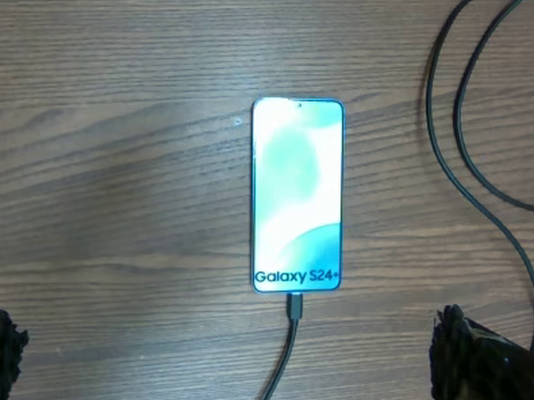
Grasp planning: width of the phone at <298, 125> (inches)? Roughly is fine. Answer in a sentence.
It measures about 3 inches.

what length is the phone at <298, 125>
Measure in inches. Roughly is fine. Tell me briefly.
About 6 inches.

